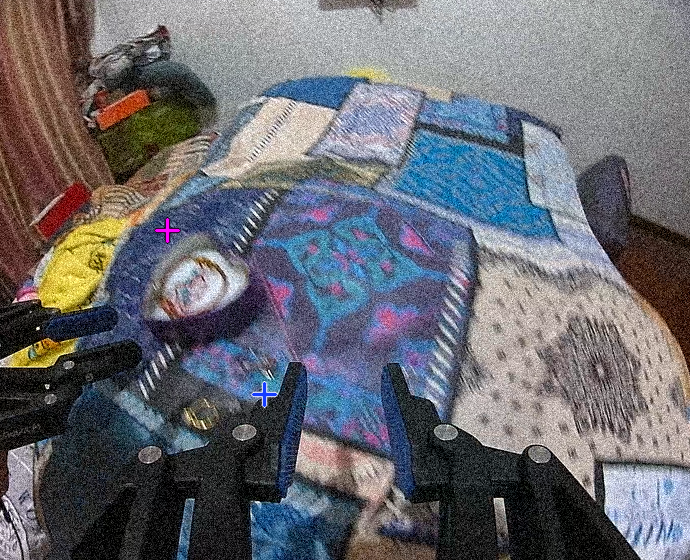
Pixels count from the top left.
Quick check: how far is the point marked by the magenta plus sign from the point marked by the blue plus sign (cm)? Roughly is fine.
about 24 centimetres

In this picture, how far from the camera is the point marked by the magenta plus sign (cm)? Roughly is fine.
about 32 centimetres

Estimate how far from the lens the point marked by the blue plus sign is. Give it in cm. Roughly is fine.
about 20 centimetres

